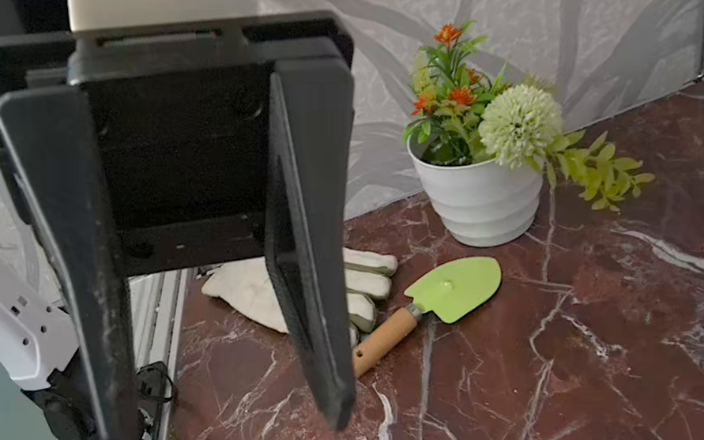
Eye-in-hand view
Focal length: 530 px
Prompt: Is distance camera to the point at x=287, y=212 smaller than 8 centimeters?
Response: No

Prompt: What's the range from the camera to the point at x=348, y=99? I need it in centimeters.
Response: Around 13 centimeters

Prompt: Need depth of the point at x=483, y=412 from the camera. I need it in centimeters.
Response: Around 47 centimeters

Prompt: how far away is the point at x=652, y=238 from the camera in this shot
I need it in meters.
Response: Around 0.56 meters

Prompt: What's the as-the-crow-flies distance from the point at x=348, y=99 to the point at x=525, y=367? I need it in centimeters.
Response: Around 42 centimeters

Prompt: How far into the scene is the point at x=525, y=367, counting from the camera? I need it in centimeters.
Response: Around 49 centimeters

